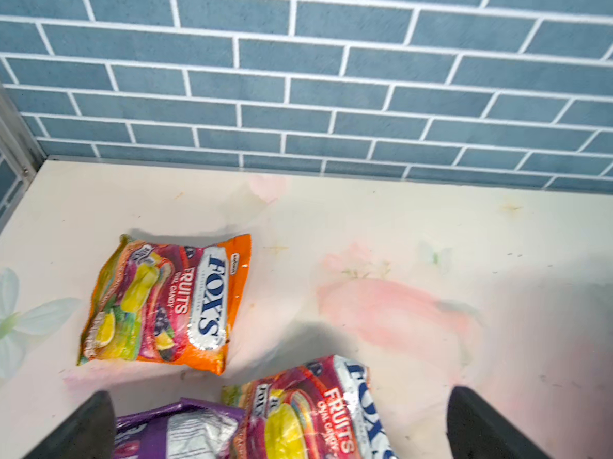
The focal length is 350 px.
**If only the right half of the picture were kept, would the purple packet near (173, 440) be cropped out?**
yes

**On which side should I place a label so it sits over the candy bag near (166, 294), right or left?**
left

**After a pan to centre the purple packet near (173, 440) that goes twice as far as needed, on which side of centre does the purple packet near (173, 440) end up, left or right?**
right

